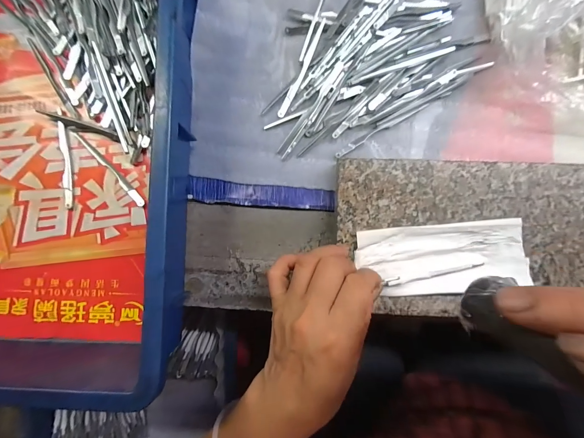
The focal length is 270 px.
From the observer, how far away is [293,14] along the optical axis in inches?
10.80

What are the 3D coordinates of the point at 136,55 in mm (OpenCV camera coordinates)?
(-146, -154, 258)

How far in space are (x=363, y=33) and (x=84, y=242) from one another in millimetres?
343

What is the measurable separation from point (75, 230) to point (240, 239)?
0.16 m

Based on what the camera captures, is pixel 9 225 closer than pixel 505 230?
No

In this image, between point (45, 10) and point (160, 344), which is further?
point (45, 10)

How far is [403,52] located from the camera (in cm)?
26.9

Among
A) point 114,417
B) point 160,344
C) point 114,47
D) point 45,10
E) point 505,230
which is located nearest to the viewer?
point 160,344

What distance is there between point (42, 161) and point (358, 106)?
32.3cm

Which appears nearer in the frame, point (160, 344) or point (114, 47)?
point (160, 344)

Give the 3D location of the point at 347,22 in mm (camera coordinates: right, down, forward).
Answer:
(54, -192, 267)

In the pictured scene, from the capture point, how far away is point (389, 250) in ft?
0.76

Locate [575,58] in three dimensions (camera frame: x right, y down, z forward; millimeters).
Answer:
(274, -156, 265)

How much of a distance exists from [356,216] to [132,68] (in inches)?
9.79

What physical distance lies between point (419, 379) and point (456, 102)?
13.49 inches

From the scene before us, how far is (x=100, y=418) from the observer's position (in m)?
0.41

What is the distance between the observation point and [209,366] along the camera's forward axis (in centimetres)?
38.0

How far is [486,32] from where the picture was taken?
0.879ft

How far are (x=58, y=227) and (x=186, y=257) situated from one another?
0.13 metres

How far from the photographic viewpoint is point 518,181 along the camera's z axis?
232mm

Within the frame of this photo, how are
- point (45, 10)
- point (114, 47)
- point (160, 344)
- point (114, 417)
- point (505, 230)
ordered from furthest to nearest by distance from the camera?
point (114, 417) > point (45, 10) > point (114, 47) > point (505, 230) > point (160, 344)

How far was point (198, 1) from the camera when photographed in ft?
0.87

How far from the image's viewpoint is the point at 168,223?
204 mm
